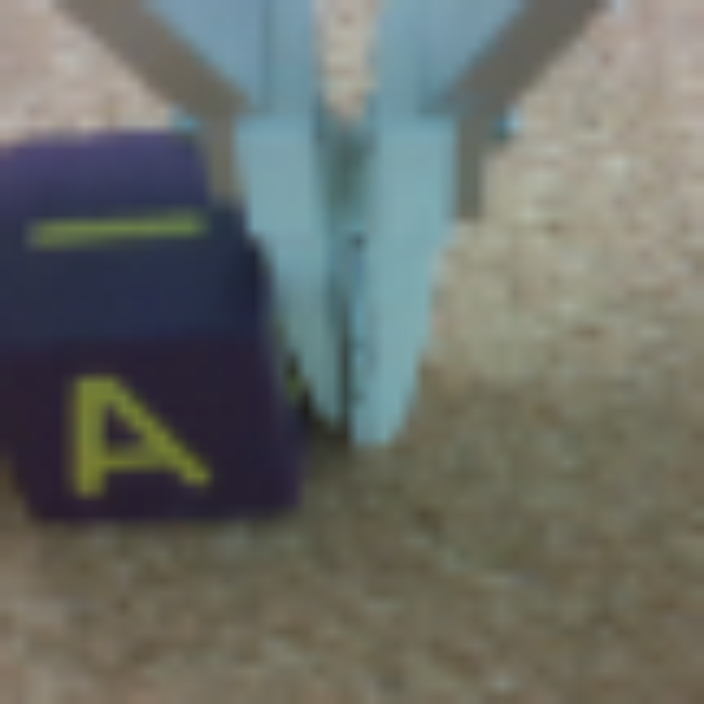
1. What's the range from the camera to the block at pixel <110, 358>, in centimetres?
15 cm or so.
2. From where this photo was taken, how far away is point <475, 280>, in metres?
Estimated at 0.20 m.
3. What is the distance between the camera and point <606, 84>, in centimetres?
It's about 23 cm away.
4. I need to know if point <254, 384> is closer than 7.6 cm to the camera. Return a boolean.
false
